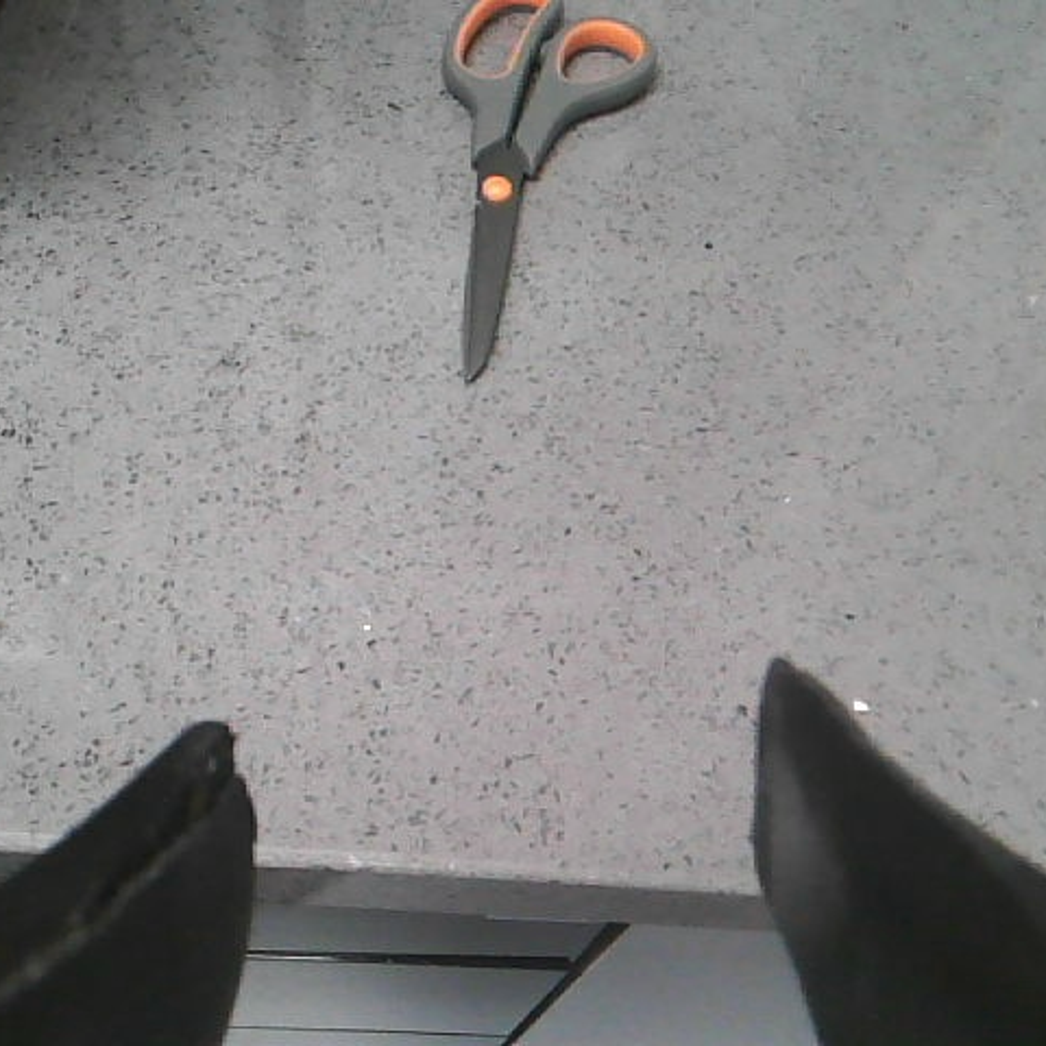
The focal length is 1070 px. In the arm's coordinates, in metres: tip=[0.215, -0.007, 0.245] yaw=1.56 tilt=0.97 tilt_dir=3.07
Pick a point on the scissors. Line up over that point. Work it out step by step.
Scissors: pixel (521, 107)
Going straight down, the gripper lands at: (455, 1024)
Gap right in the image ≈ 0.022 m
Gap up in the image ≈ 0.306 m
Image right, in the arm's axes = (cos(yaw), sin(yaw)) = (cos(1.56), sin(1.56)) = (0.011, 1.000)
Image up, in the arm's axes = (-sin(yaw), cos(yaw)) = (-1.000, 0.011)
Move = gap right × image right + gap up × image up = 0.022 × (0.011, 1.000) + 0.306 × (-1.000, 0.011) = (-0.306, 0.025) m
Target = tip + move = (0.215, -0.007) + (-0.306, 0.025) = (-0.091, 0.018) m
Length of the move = √((-0.306)² + 0.025²) = 0.307 m
Lined up before the move (within 0.02 m)? 0.307 ≥ 0.02, so no
